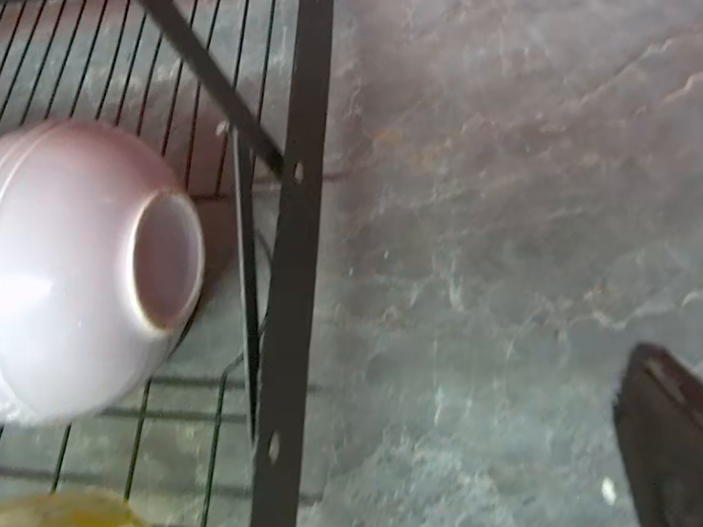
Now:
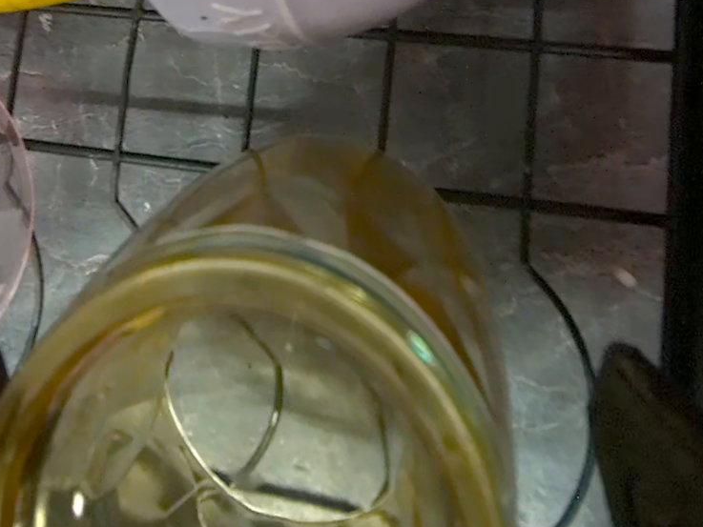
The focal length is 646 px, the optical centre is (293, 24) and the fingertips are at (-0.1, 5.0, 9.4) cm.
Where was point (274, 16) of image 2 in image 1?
[20, 409]
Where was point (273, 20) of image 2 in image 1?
[20, 411]
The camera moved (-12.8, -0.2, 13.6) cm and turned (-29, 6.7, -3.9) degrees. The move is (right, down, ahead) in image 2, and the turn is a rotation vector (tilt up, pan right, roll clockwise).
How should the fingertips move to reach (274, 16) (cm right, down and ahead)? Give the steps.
In image 1: (20, 409)
Lens distortion: small
Corrected for the turn = (20, 409) rotated by (29, -6.7, 3.9) degrees = (-42, 34)
Shift in x = -42 - 274 = -316 px
Pixels from centre = -42 - 293 = -335 px
Depth = (focal length × move right - pixels from centre × move ahead) / shift = (646 × (-12.8) - (-335) × 13.6) / (-316) = (-8268.8 - (-4556)) / (-316) = -3712.8 / (-316) = 11.7 cm
Right of the camera = (x - centre x) × depth / focal length = (274 - 293) × 11.7 / 646 = -0.3 cm
Down from the camera = (y - centre y) × depth / focal length = (16 - 24) × 11.7 / 646 = -0.1 cm
From the fingertips = (right, down, depth) - fingertips = (-0.3, -0.1, 11.7) - (-0.1, 5.0, 9.4) = (-0.2, -5.1, 2.3) cm
Between the fingers? no
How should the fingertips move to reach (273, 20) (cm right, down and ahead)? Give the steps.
In image 1: (20, 411)
Lens distortion: small
Corrected for the turn = (20, 411) rotated by (29, -6.7, 3.9) degrees = (-41, 36)
Shift in x = -41 - 273 = -314 px
Pixels from centre = -41 - 293 = -334 px
Depth = (focal length × move right - pixels from centre × move ahead) / shift = (646 × (-12.8) - (-334) × 13.6) / (-314) = (-8268.8 - (-4542.4)) / (-314) = -3726.4 / (-314) = 11.9 cm
Right of the camera = (x - centre x) × depth / focal length = (273 - 293) × 11.9 / 646 = -0.4 cm
Down from the camera = (y - centre y) × depth / focal length = (20 - 24) × 11.9 / 646 = -0.1 cm
From the fingertips = (right, down, depth) - fingertips = (-0.4, -0.1, 11.9) - (-0.1, 5.0, 9.4) = (-0.3, -5.1, 2.5) cm
Between the fingers? no
